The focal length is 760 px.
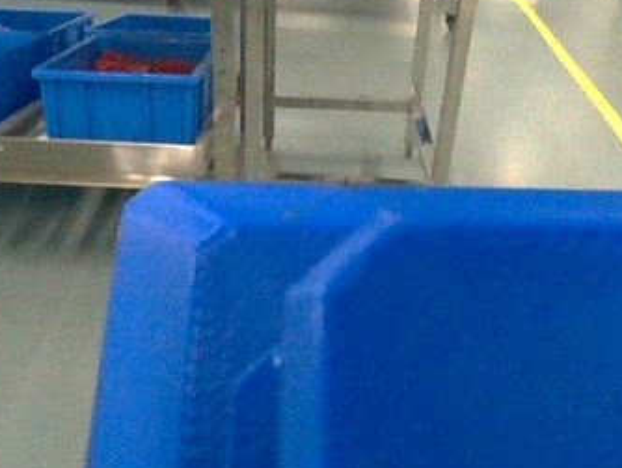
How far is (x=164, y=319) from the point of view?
7.6 cm

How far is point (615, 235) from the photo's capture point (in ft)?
0.215

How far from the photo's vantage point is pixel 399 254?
60 mm

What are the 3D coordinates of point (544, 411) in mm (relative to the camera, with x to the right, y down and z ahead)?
(20, 15, 63)

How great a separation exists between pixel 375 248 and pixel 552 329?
17 millimetres

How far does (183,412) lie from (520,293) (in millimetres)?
32

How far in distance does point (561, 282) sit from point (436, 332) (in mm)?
12

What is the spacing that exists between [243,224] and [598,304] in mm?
35

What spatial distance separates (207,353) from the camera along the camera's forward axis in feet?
0.238

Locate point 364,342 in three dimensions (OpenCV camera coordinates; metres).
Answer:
(0.004, 0.008, 0.059)

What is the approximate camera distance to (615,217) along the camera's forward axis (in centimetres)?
6.7

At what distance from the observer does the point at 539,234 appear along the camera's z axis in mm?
64

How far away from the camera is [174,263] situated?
0.078 meters

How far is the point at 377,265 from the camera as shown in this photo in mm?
60

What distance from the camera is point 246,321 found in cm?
7.5

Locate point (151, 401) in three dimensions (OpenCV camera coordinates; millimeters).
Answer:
(-15, 16, 73)

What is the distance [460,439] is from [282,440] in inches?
0.57
